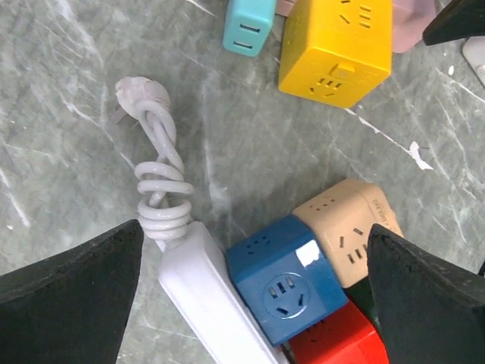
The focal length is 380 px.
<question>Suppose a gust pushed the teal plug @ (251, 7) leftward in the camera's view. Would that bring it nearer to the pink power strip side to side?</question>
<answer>No</answer>
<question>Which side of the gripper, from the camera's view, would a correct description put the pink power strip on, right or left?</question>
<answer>Right</answer>
